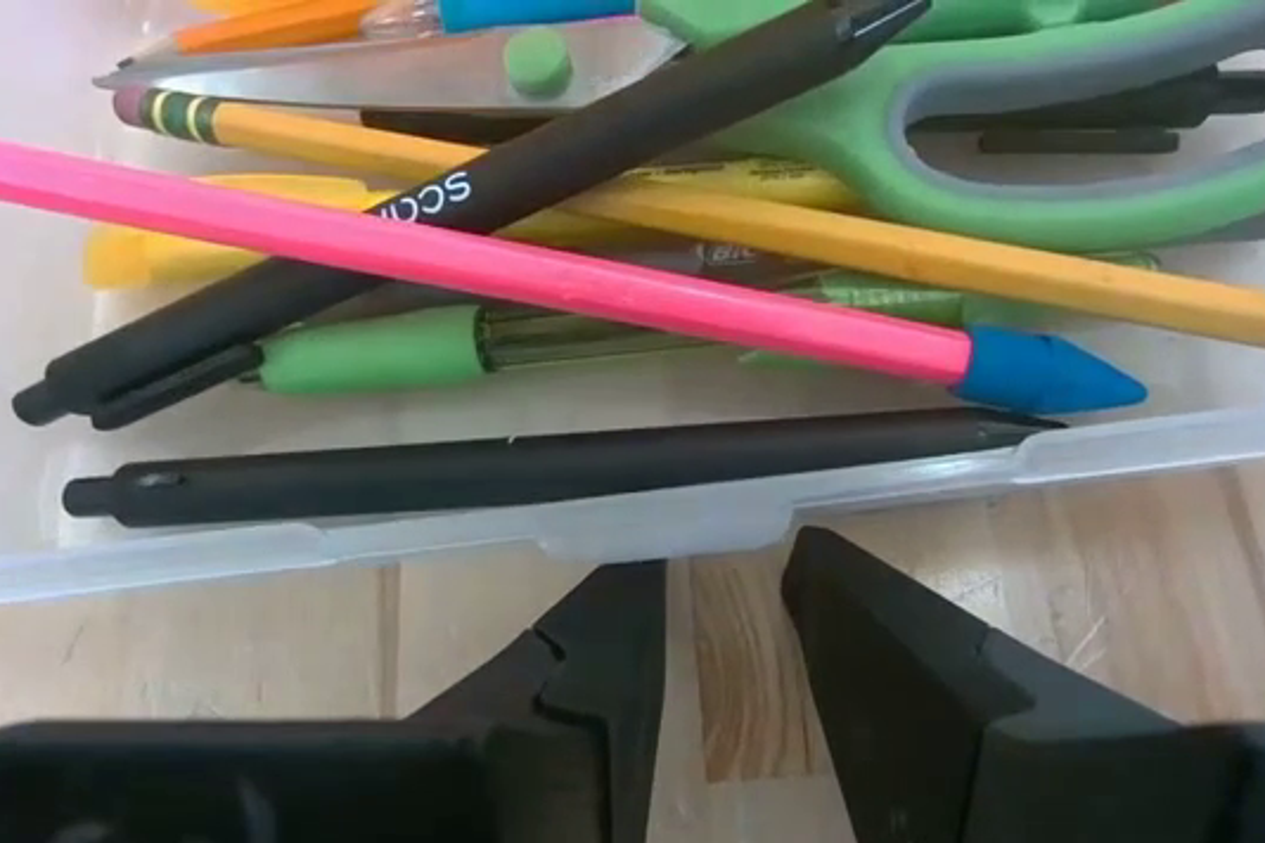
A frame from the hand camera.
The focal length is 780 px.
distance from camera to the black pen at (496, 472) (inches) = 3.9
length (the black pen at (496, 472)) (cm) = 12.9
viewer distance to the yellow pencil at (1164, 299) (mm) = 86
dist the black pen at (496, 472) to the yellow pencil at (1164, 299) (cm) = 8.2
